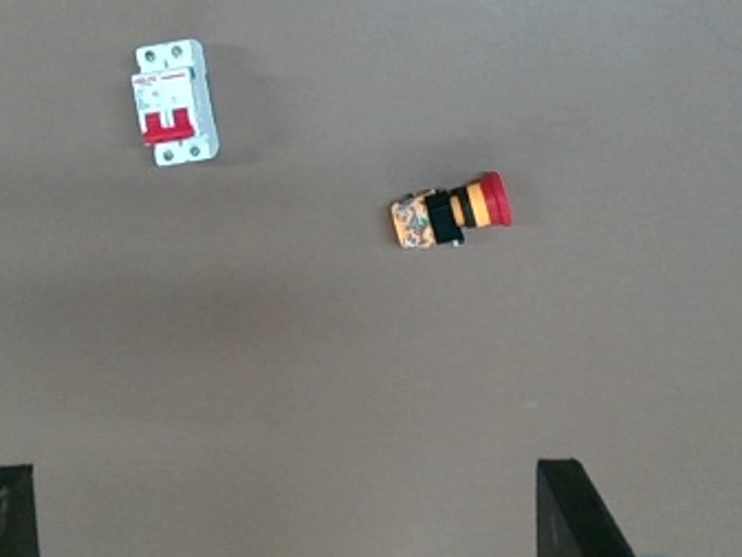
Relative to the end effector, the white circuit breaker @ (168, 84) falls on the left.
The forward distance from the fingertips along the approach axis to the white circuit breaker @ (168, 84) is 37cm.
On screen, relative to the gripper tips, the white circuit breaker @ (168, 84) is higher.
